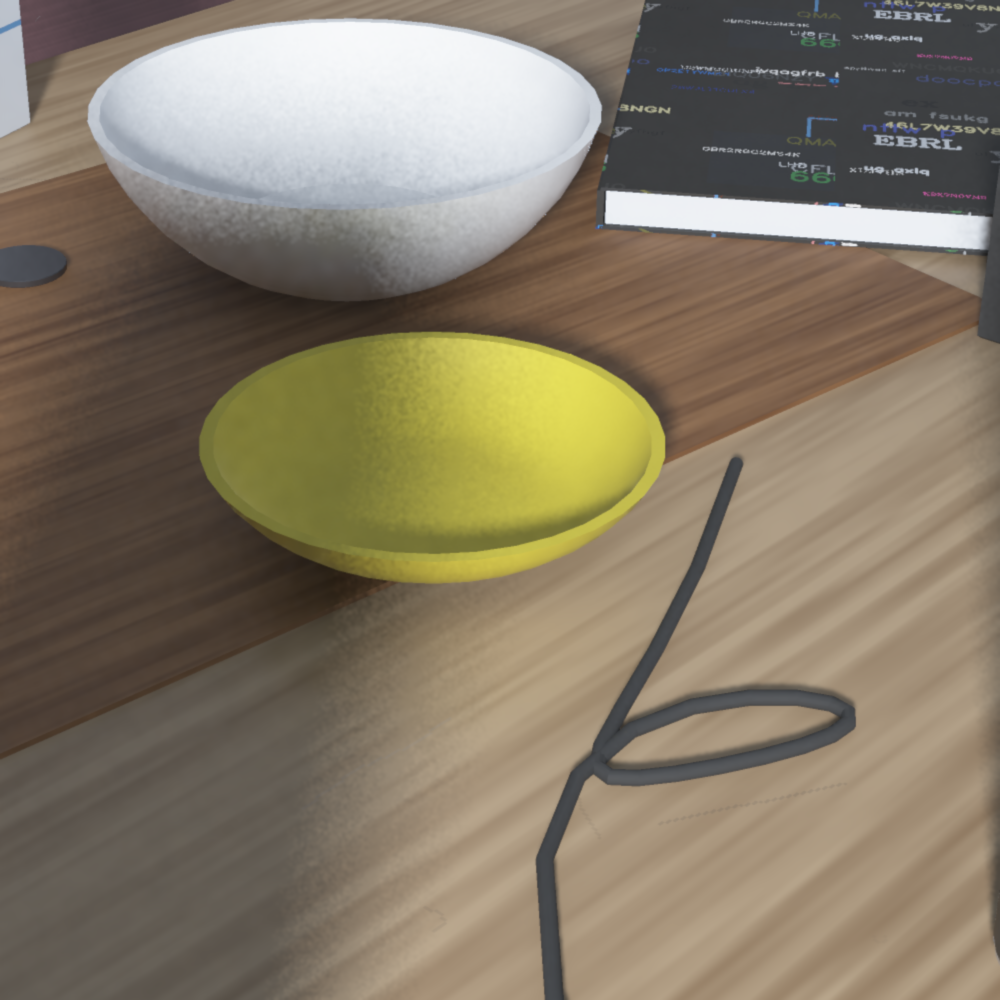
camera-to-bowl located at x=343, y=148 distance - 675mm.
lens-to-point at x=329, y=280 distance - 588mm.
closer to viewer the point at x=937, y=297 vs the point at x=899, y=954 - The point at x=899, y=954.
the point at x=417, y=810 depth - 437mm.
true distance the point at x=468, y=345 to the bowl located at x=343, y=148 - 141mm.
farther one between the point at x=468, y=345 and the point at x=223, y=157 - The point at x=223, y=157.
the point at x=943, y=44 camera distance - 753mm.
